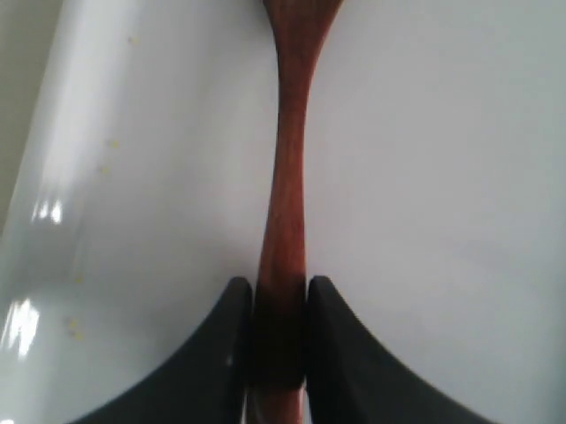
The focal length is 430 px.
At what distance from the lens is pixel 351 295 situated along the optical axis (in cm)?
13.3

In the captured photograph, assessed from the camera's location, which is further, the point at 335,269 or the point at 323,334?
the point at 335,269

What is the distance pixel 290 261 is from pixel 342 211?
0.04 m

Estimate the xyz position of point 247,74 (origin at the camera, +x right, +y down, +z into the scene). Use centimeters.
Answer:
(-1.1, -3.7, 13.7)

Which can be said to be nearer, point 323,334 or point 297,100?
point 323,334

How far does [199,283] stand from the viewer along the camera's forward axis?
0.432 feet

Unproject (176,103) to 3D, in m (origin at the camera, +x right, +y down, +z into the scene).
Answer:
(-0.032, -0.028, 0.136)

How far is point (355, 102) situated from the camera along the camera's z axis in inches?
5.44

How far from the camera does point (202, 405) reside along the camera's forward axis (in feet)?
0.21

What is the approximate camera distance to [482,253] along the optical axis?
0.14 m

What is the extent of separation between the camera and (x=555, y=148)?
0.14m

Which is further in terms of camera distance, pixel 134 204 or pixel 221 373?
pixel 134 204

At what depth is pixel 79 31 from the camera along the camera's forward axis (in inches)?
5.06

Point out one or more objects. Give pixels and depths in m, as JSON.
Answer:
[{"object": "wooden spoon", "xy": [284, 203], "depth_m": 0.105}, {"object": "tray", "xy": [443, 177], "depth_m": 0.138}]

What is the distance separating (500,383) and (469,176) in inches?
2.52

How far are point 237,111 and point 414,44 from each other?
61 millimetres

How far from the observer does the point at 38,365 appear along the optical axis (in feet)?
0.41

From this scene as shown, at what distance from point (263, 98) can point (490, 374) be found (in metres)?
0.11
